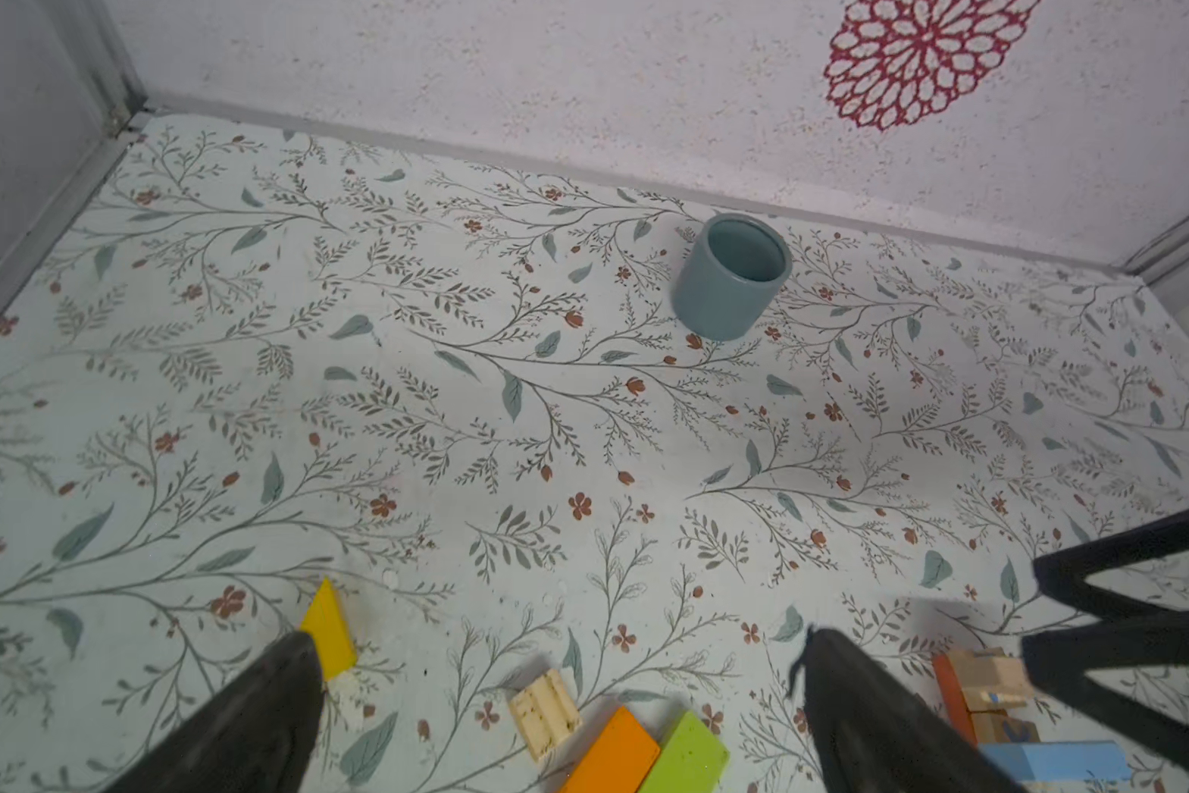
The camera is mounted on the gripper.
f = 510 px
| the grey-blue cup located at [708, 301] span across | 7.2 centimetres |
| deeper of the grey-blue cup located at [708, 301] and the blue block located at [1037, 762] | the grey-blue cup |
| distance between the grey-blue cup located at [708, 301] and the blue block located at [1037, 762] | 30.9 centimetres |
